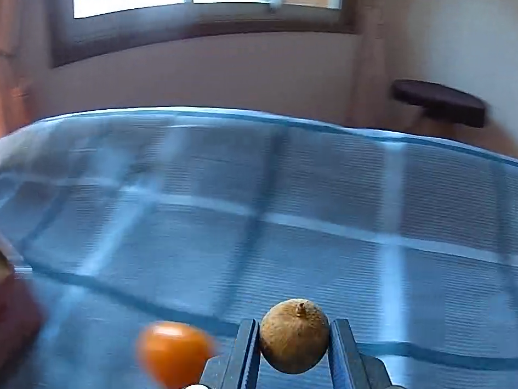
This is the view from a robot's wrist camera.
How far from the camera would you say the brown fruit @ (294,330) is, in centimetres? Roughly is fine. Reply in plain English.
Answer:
The brown fruit @ (294,330) lies at roughly 11 cm from the camera.
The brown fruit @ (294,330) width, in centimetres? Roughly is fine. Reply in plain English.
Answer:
Measured across, the brown fruit @ (294,330) comes to 2 cm.
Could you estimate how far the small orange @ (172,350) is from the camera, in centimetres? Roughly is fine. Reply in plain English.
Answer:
The small orange @ (172,350) lies at roughly 14 cm from the camera.
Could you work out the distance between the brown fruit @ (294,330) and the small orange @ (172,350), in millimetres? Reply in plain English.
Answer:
The vector from the brown fruit @ (294,330) to the small orange @ (172,350) has a length of 69 mm.
